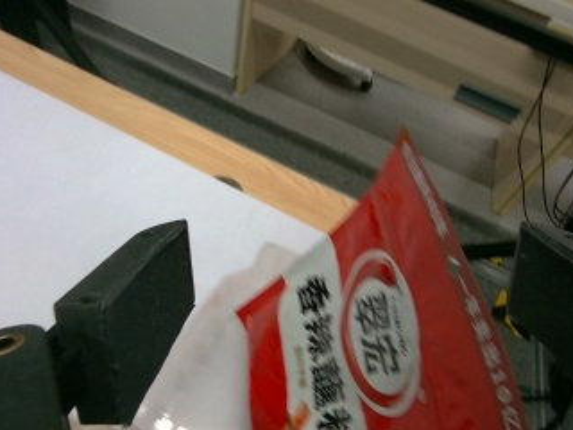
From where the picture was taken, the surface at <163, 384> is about 300 mm away.
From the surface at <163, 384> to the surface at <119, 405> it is 258 mm.
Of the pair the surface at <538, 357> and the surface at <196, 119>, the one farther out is the surface at <196, 119>.
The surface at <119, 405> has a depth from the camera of 69 mm.
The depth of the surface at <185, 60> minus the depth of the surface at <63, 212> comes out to 1232 mm.
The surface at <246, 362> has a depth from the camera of 320 mm.
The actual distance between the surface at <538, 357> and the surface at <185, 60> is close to 1652 mm.
